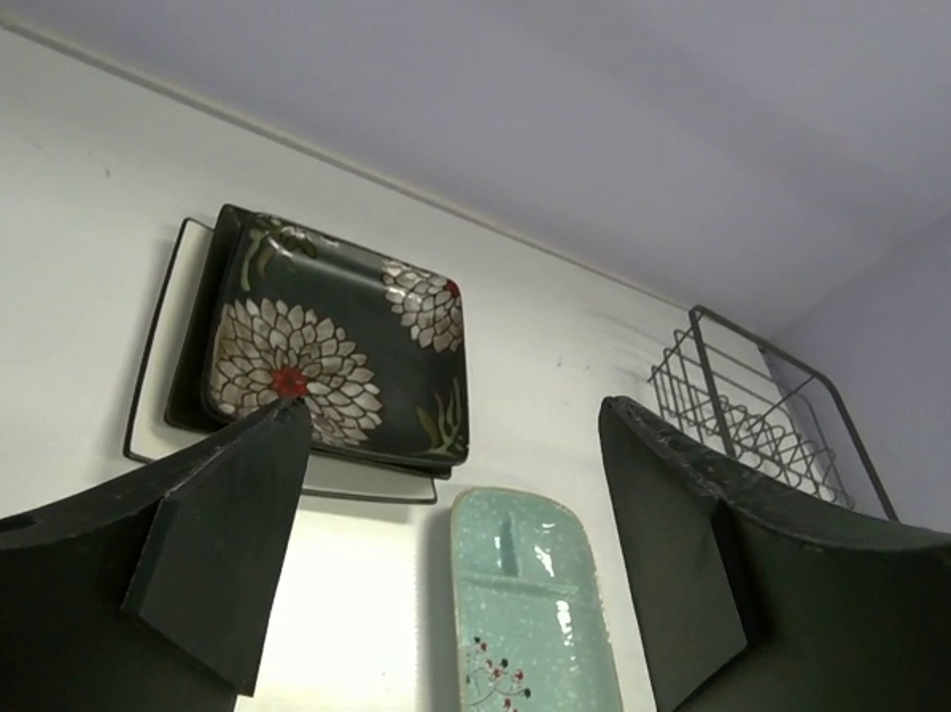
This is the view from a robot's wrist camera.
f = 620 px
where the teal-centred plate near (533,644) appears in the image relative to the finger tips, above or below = below
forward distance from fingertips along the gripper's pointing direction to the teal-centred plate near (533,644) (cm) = 2.9
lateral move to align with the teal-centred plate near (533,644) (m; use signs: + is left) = -0.047
